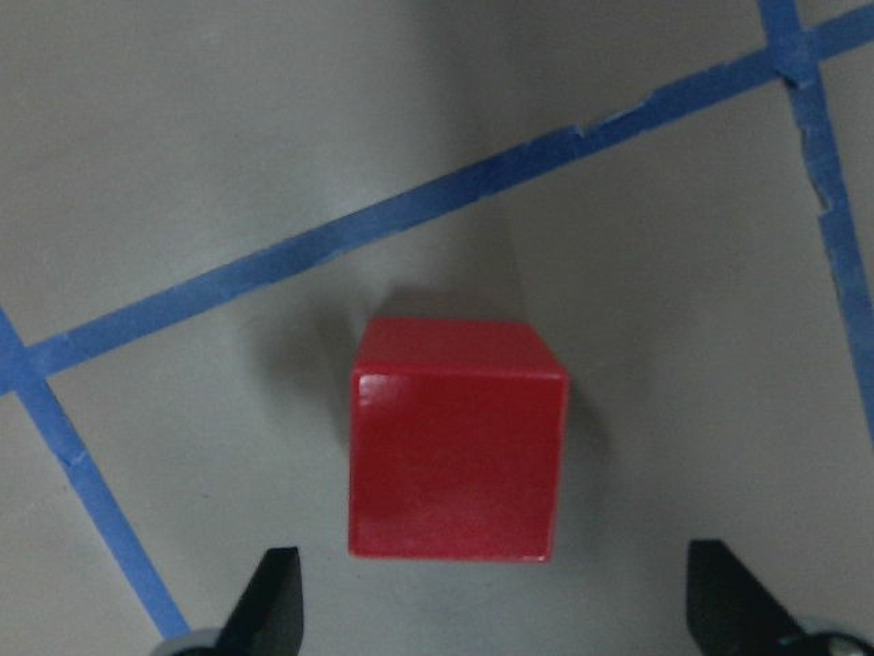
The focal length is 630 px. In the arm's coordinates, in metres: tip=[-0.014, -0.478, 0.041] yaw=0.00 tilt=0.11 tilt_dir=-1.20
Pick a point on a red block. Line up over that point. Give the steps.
Red block: at (456, 457)
Where the gripper would land: (489, 557)
Offset right in the image ~ -0.008 m
Offset up in the image ~ 0.031 m
Image right, in the arm's axes = (cos(yaw), sin(yaw)) = (cos(0.00), sin(0.00)) = (1.000, 0.000)
Image up, in the arm's axes = (-sin(yaw), cos(yaw)) = (0.000, 1.000)
Move = offset right * image right + offset up * image up = -0.008 * (1.000, 0.000) + 0.031 * (0.000, 1.000) = (-0.008, 0.031) m
Goal = tip + move = (-0.014, -0.478) + (-0.008, 0.031) = (-0.022, -0.447) m
Distance to move = sqrt((-0.008)**2 + 0.031**2) = 0.032 m
Already lined up (within 0.02 m)? 0.032 >= 0.02, so no
